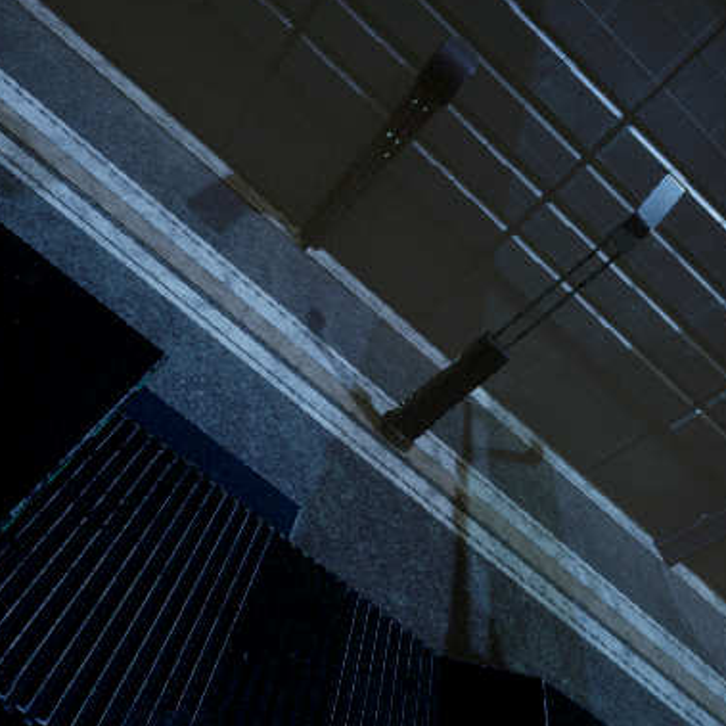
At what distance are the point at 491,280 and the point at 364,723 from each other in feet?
42.4

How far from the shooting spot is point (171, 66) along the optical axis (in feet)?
43.7

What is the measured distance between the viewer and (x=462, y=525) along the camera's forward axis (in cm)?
1057

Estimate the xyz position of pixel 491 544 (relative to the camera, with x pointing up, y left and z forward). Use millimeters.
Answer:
(-3226, -2215, 10799)

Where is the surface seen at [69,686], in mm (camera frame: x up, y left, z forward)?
(-888, 804, 1557)

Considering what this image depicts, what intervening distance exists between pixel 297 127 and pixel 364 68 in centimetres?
185

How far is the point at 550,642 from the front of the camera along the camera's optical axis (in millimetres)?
10021

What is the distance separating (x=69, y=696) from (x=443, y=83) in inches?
366

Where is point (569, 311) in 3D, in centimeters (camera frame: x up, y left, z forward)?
(109, -453, 1419)

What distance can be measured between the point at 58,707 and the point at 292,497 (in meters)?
6.64

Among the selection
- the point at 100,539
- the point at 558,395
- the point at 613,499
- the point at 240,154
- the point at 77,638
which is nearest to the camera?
the point at 77,638

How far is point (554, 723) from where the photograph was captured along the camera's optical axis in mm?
2468

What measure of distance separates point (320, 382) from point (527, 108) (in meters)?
6.82

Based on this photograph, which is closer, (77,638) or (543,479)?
(77,638)

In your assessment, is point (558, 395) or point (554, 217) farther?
point (558, 395)

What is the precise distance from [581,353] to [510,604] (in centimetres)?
689

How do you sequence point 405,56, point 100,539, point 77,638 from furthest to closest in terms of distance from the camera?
point 405,56 → point 100,539 → point 77,638

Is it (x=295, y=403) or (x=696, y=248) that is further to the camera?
(x=696, y=248)

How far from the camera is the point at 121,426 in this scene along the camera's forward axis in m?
2.29

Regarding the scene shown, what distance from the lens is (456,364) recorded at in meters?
9.94

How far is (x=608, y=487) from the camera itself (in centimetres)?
1632

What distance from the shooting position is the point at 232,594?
212 centimetres

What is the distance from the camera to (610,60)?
480 inches
